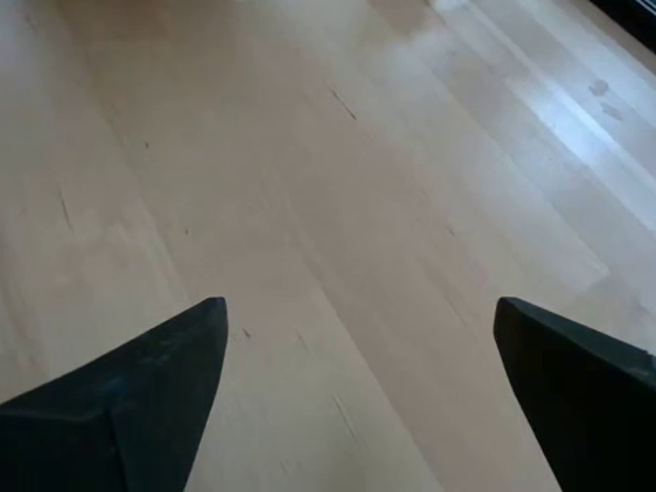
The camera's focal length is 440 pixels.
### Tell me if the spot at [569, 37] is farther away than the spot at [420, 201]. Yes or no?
yes

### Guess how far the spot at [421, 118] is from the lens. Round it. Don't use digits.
twenty-five centimetres

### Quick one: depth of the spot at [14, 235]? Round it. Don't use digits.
sixteen centimetres

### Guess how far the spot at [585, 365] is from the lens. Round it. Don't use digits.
eight centimetres

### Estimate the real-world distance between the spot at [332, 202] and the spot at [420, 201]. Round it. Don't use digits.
four centimetres

